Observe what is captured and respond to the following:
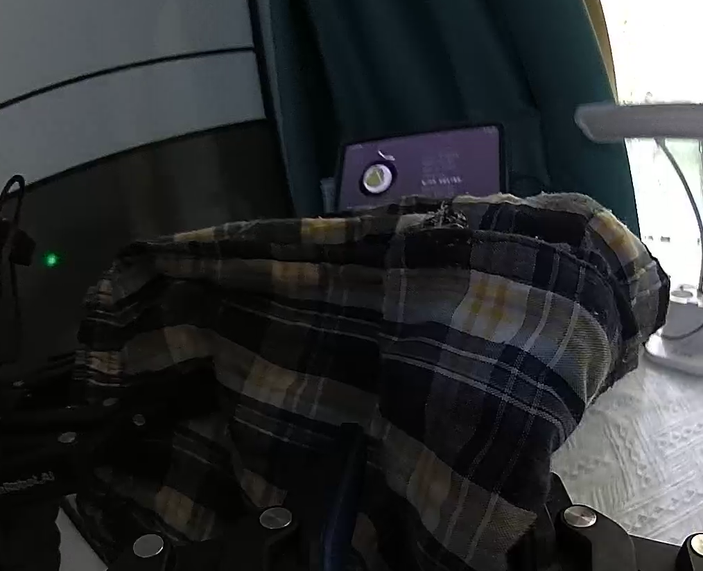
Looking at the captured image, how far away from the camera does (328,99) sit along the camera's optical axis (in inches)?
27.57

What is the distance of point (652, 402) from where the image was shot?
347 millimetres

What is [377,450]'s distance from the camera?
97 millimetres

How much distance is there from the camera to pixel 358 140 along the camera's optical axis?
2.022ft

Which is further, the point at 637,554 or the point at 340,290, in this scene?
the point at 340,290

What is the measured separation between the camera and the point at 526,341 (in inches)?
3.14

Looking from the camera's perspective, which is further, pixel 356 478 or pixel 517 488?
pixel 356 478

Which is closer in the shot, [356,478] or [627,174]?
[356,478]

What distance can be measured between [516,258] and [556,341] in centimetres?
2.1

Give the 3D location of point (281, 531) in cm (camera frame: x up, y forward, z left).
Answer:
(-4.7, 7.3, 1.5)

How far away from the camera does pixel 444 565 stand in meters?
0.07

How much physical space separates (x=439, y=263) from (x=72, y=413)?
14.0cm

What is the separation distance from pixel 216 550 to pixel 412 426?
0.05m

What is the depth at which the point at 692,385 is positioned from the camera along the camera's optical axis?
0.35 m

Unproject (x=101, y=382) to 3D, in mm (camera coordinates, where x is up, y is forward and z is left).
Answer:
(-36, 152, 105)

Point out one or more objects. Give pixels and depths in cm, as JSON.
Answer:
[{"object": "pants", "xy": [430, 339], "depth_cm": 9.2}, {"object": "desk lamp", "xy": [652, 120], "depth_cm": 29.6}]

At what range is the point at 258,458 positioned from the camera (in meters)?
0.14

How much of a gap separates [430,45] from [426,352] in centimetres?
60.7
